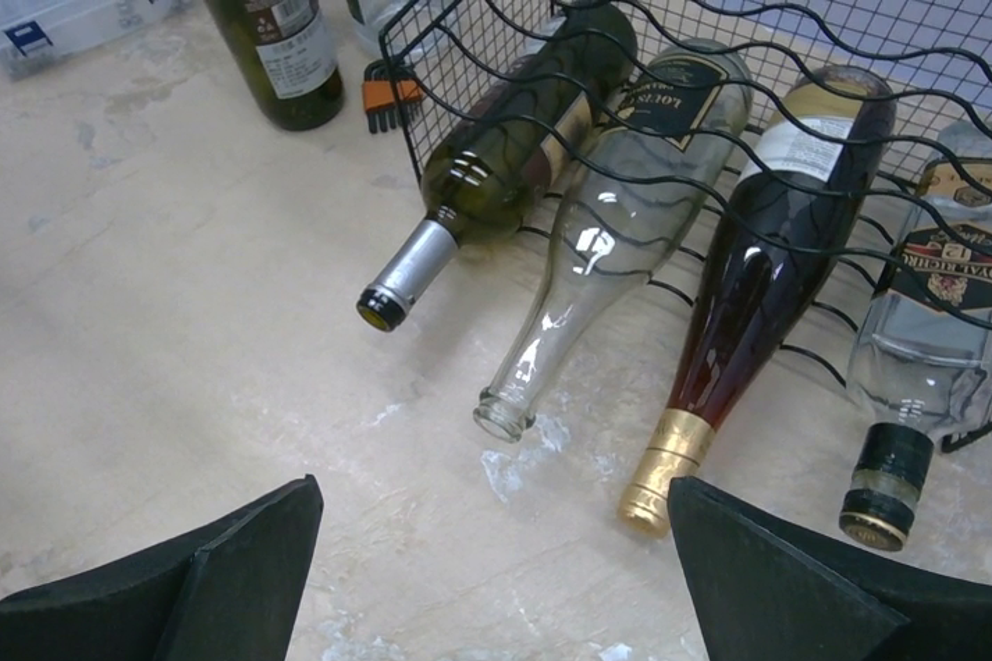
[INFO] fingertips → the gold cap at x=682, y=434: 192 mm
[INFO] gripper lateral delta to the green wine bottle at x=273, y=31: 153 mm left
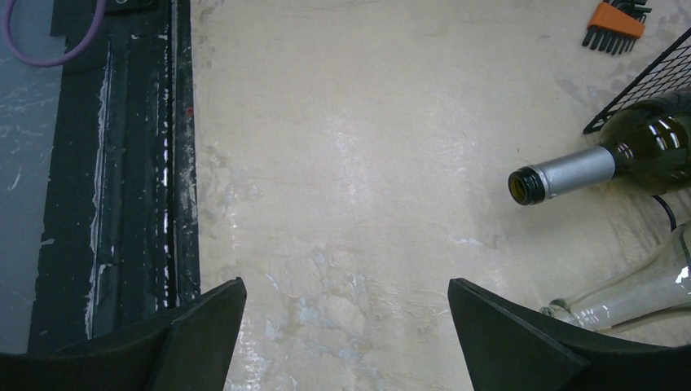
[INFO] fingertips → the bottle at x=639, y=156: 245 mm
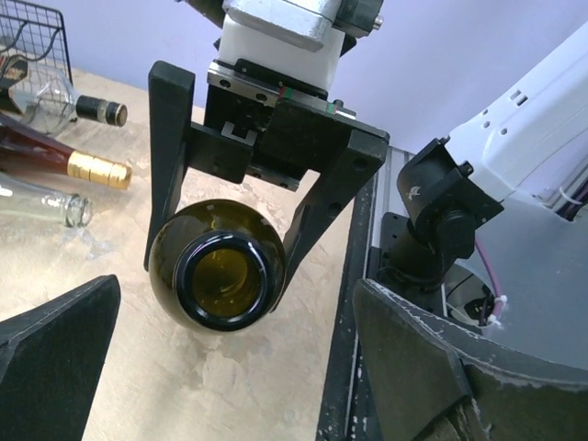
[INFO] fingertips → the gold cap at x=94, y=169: 337 mm
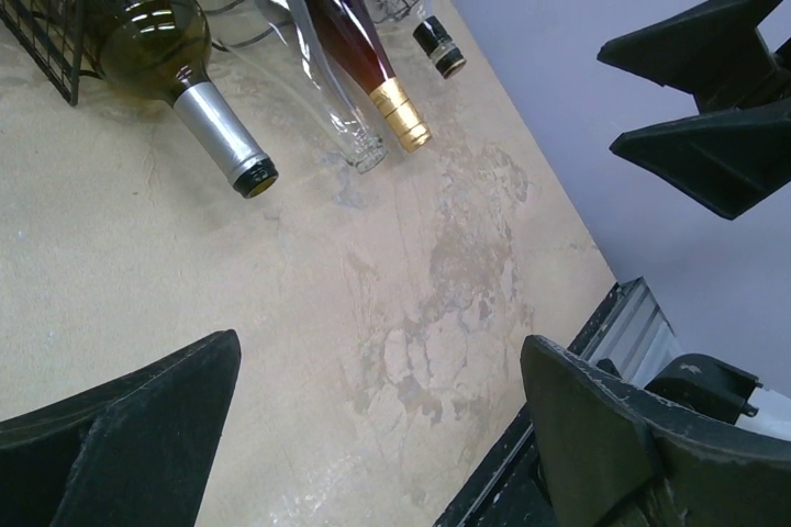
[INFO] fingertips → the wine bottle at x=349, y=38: 341 mm
